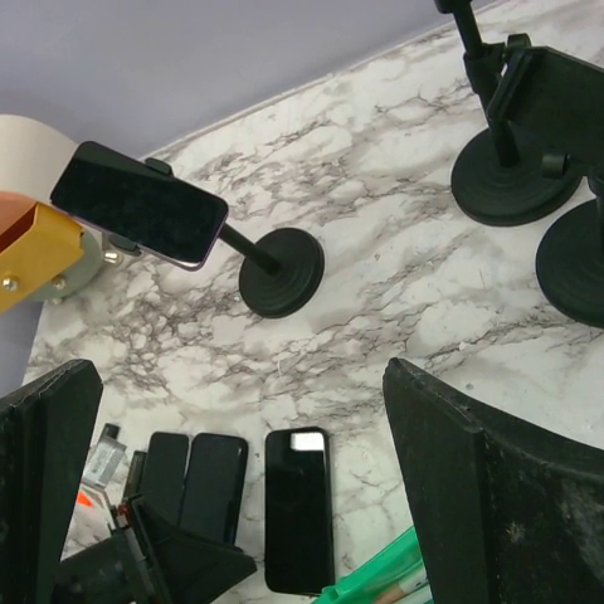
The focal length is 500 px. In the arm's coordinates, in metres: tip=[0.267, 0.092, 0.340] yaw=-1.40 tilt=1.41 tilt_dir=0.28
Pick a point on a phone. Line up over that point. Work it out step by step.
Phone: pixel (300, 563)
Going straight down, the gripper lands at: (492, 492)
Gap right in the picture: about -0.175 m
Gap up in the picture: about -0.045 m
Picture right, in the arm's axes = (cos(yaw), sin(yaw)) = (cos(-1.40), sin(-1.40)) = (0.170, -0.985)
Picture up, in the arm's axes = (-sin(yaw), cos(yaw)) = (0.985, 0.170)
Move = gap right * picture right + gap up * picture up = -0.175 * (0.170, -0.985) + (-0.045) * (0.985, 0.170) = (-0.074, 0.165) m
Target = tip + move = (0.267, 0.092) + (-0.074, 0.165) = (0.193, 0.257) m
Distance to move = sqrt((-0.074)^2 + 0.165^2) = 0.181 m
Already lined up (within 0.02 m)? 0.181 >= 0.02, so no
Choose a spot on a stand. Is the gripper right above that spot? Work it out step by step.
Stand: pixel (501, 189)
Going straight down, the gripper lands at: (492, 492)
Gap right in the picture: about 0.072 m
Gap up in the picture: about 0.252 m
Picture right, in the arm's axes = (cos(yaw), sin(yaw)) = (cos(-1.40), sin(-1.40)) = (0.170, -0.985)
Picture up, in the arm's axes = (-sin(yaw), cos(yaw)) = (0.985, 0.170)
Move = gap right * picture right + gap up * picture up = 0.072 * (0.170, -0.985) + 0.252 * (0.985, 0.170) = (0.260, -0.028) m
Target = tip + move = (0.267, 0.092) + (0.260, -0.028) = (0.527, 0.064) m
Distance to move = sqrt(0.260^2 + (-0.028)^2) = 0.262 m
Lined up (within 0.02 m)? 0.262 >= 0.02, so no
